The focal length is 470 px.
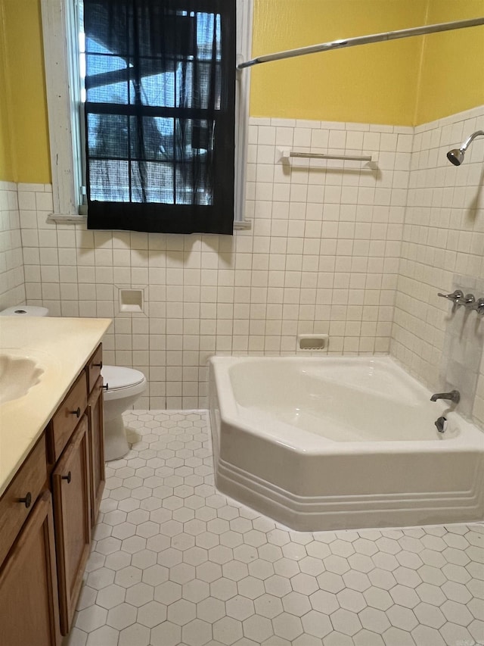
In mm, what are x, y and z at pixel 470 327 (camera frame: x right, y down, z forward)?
(1100, 22, 2270)

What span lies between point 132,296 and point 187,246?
18.1 inches

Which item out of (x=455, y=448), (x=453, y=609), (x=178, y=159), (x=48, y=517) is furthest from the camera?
(x=178, y=159)

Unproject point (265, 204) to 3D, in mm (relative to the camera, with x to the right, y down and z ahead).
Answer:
(139, -713, 2844)

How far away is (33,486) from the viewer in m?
1.08

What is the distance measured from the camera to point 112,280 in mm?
2842

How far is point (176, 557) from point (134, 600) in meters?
0.24

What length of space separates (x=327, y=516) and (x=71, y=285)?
1923 millimetres

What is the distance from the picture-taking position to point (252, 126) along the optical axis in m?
2.73

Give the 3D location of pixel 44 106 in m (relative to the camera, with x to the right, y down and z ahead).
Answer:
(-1.08, -1.19, 2.58)

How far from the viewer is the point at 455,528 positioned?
2.08 m

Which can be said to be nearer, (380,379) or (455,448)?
(455,448)

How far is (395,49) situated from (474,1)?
53cm

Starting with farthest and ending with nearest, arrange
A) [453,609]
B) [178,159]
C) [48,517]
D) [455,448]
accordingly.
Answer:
[178,159] → [455,448] → [453,609] → [48,517]

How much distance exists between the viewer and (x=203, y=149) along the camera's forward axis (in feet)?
8.64

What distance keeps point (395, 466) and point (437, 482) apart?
21cm

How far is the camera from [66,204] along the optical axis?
2707 mm

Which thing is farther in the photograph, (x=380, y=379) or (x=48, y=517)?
(x=380, y=379)

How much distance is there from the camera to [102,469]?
1998 millimetres

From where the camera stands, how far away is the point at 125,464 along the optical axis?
245cm

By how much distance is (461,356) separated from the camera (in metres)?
2.34

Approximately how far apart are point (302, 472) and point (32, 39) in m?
2.59

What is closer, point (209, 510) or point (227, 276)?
point (209, 510)
